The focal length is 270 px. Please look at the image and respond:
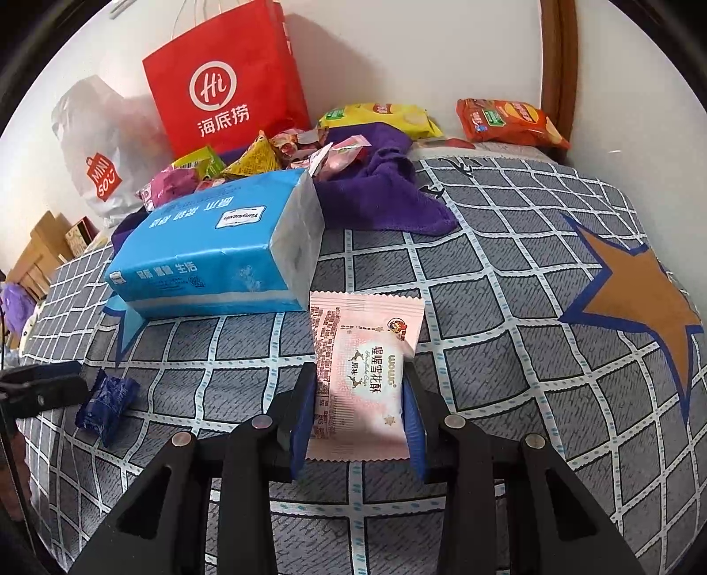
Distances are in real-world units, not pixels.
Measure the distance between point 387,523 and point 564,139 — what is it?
21.73 inches

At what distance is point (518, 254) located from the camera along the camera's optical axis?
0.162 meters

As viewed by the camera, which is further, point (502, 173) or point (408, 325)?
point (502, 173)

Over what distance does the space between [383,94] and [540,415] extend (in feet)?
1.652

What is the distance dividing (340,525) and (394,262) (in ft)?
0.489

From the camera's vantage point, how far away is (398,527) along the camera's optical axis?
0.247 ft

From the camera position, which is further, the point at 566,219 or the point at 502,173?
the point at 502,173

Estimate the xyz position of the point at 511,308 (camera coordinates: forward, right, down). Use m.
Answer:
(0.135, 0.084, 0.004)

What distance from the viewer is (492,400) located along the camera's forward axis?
106 mm

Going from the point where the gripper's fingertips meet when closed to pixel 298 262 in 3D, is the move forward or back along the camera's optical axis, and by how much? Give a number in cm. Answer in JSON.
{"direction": "forward", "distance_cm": 1.9}

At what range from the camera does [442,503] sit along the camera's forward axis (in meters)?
0.079

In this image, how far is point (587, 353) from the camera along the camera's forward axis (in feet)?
0.352

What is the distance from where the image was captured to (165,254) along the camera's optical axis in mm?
127

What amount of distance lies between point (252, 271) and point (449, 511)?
0.126 metres

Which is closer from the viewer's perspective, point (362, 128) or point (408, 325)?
point (408, 325)

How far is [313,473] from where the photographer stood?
0.093m

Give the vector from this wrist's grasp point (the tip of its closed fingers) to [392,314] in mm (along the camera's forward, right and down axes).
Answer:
(-7, 14, -31)

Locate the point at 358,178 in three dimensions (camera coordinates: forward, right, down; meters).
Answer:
(0.183, -0.001, -0.088)

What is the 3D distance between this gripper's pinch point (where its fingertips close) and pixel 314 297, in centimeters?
4.4

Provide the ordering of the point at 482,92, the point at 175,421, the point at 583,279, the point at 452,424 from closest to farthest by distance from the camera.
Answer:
the point at 452,424 < the point at 175,421 < the point at 583,279 < the point at 482,92

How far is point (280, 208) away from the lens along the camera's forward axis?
0.428 feet

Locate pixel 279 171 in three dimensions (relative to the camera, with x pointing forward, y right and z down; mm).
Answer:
(164, -53, -87)

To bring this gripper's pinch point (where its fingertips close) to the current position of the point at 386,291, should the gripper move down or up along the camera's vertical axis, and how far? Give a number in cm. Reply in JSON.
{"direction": "up", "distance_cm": 4.2}

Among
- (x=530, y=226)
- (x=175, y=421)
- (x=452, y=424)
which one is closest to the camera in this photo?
(x=452, y=424)

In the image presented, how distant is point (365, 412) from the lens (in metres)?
0.101

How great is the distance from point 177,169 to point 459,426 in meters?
0.321

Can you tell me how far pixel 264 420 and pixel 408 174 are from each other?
0.209 meters
